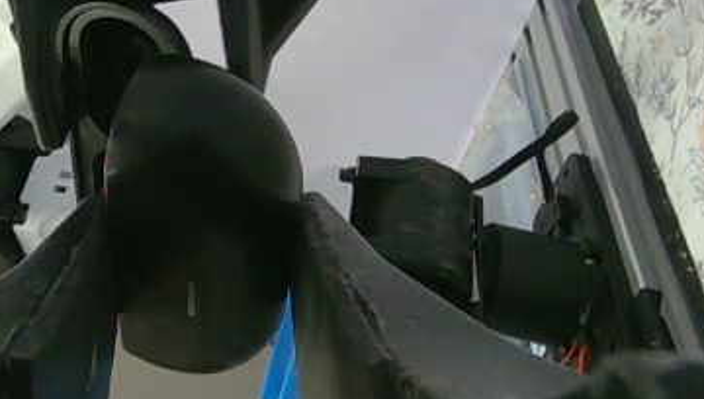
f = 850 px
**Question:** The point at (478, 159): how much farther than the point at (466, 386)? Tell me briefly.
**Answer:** by 74 centimeters

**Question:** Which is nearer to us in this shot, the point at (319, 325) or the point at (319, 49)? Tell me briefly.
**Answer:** Should be the point at (319, 325).

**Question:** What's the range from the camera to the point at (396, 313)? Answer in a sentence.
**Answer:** It's 9 centimeters away.

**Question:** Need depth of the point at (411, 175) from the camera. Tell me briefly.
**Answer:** Approximately 49 centimeters.

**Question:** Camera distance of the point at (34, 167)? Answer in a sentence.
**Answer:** That's 49 centimeters.

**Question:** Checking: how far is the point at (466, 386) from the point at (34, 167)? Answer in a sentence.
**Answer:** I'd say 47 centimeters.

